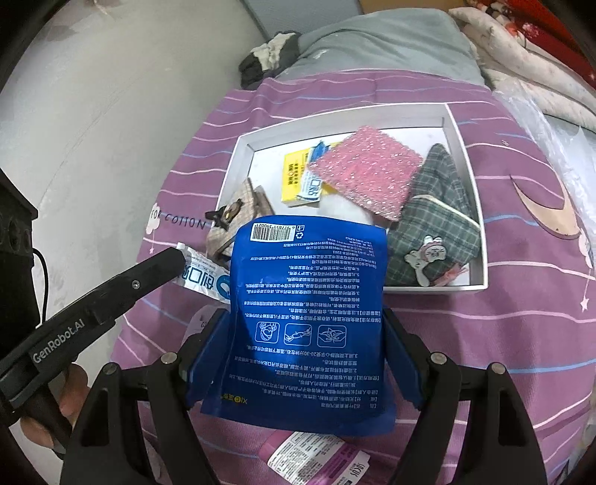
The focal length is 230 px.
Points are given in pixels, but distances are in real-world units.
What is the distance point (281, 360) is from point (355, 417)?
0.04 meters

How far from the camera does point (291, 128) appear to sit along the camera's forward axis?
0.26m

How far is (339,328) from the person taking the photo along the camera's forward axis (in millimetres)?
101

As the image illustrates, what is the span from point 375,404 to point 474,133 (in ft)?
0.88

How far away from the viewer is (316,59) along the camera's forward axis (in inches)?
17.12

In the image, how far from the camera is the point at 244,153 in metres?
0.29

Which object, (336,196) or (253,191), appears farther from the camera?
(253,191)

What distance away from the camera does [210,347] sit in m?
0.08

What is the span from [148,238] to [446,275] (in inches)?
15.37

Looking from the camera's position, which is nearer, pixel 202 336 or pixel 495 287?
pixel 202 336

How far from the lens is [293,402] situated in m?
0.09

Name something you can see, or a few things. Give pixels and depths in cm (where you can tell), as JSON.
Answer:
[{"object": "purple bedspread", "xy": [522, 336]}, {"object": "pink-labelled packet", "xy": [320, 455]}, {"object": "blue pouch", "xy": [309, 317], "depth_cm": 10.6}, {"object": "white tray", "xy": [479, 209], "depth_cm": 13.5}, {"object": "yellow packet", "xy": [294, 175], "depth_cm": 23.9}, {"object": "thin white-and-blue sachet", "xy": [203, 274], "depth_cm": 14.9}]

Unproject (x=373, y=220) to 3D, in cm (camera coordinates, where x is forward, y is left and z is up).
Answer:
(17.3, -5.6, 2.4)

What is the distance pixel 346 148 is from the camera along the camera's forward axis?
0.610ft

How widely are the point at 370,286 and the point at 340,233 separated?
1.49 inches

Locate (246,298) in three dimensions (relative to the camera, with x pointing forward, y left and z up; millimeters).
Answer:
(119, 31, -26)

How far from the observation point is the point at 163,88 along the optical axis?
385 millimetres

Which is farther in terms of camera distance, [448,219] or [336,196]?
[336,196]
